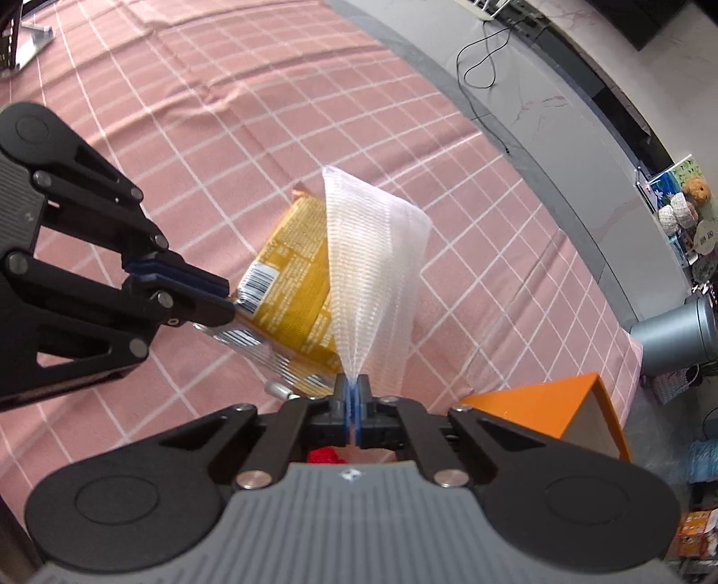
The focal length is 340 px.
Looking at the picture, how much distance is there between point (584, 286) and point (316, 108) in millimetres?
343

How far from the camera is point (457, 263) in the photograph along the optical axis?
26.5 centimetres

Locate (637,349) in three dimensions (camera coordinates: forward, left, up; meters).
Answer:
(0.347, -0.398, -0.065)

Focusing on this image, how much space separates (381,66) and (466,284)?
0.289 meters

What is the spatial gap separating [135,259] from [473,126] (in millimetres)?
382

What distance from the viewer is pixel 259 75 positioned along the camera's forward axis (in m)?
0.269

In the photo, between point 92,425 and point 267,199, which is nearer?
point 92,425

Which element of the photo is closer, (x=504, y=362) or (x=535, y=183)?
(x=504, y=362)

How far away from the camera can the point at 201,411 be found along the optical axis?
0.168 m

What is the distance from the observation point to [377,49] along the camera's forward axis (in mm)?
351

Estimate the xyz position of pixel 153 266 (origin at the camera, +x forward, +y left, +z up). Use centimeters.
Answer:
(13.4, 9.3, 1.7)

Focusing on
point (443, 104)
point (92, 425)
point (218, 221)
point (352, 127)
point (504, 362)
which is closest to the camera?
point (92, 425)

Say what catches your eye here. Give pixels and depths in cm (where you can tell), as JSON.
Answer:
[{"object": "mesh sleeve", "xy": [373, 252]}, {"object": "orange box", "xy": [561, 409], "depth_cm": 13.2}, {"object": "packet", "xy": [292, 288]}]

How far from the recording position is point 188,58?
9.93 inches

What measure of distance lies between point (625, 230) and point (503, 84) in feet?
2.482

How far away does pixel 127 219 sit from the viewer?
0.395 feet

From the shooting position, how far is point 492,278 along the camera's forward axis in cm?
27.4

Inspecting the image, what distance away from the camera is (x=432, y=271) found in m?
0.254
